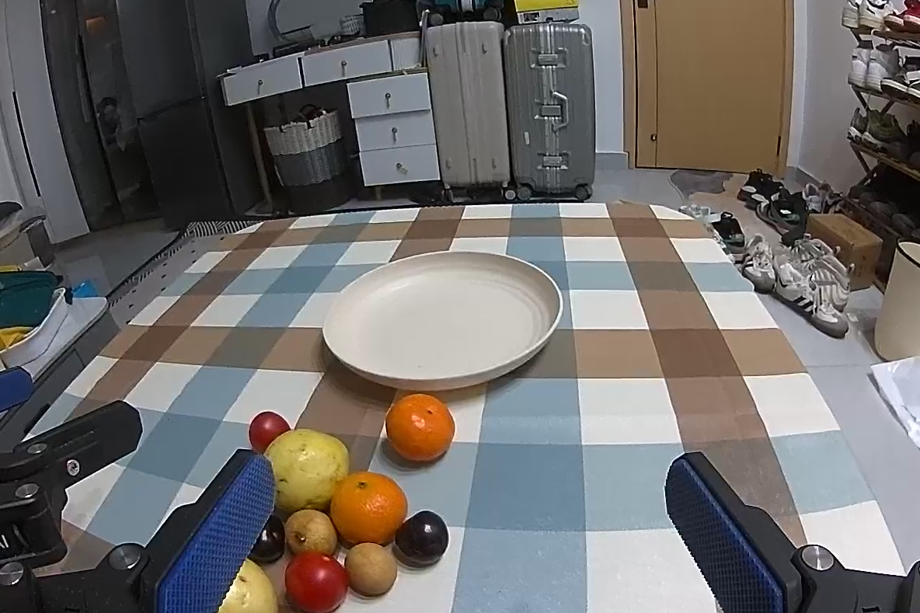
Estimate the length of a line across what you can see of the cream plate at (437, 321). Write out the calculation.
Actual span ≈ 17.7 cm
Edges: (325, 320), (558, 320)
Apparent span = 558 - 325 = 233 px
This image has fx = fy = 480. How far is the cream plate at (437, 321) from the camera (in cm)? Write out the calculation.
Distance from the camera = focal length * actual span / apparent span = 480 * 17.7 / 233 = 36.5 cm
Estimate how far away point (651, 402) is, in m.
0.28
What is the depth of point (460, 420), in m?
0.28
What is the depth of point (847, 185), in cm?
154.1
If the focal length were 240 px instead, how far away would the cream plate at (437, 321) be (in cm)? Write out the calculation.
Distance from the camera = focal length * actual span / apparent span = 240 * 17.7 / 233 = 18.2 cm
